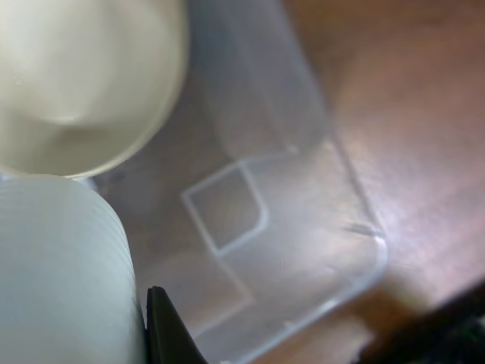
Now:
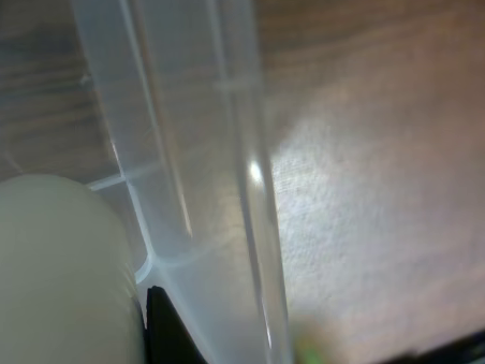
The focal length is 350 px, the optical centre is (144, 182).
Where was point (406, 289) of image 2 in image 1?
[457, 219]
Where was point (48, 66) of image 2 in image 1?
[190, 111]
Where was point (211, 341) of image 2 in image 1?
[319, 276]
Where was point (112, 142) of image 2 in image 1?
[228, 145]
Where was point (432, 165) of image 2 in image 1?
[434, 124]
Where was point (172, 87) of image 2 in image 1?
[254, 109]
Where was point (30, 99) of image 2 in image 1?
[184, 130]
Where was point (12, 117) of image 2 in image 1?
[176, 141]
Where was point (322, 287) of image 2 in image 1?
[387, 224]
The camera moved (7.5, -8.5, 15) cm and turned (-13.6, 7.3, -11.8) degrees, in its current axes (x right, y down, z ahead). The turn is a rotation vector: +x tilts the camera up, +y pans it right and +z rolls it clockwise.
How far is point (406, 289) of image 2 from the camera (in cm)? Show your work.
Match in image 1: (457, 219)
Lens distortion: small
With the camera's turn undone = (457, 219) rotated by (13.6, -7.3, 11.8) degrees = (377, 189)
Parallax in y = 189 − 289 = -100 px
Pixels from centre = 189 − 182 = 7 px
Depth = (focal length × move down − pixels from centre × move ahead) / parallax = (350 × (-8.5) − 7 × 15) / (-100) = (-2975 − 105) / (-100) = -3080 / (-100) = 30.8 cm
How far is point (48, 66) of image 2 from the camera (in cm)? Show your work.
Match in image 1: (190, 111)
Lens distortion: small
With the camera's turn undone = (190, 111) rotated by (13.6, -7.3, 11.8) degrees = (170, 28)
Parallax in x = 170 − 48 = 122 px
Pixels from centre = 170 − 144 = 26 px
Depth = (focal length × move right − pixels from centre × move ahead) / parallax = (350 × 7.5 − 26 × 15) / 122 = (2625 − 390) / 122 = 2235 / 122 = 18.3 cm
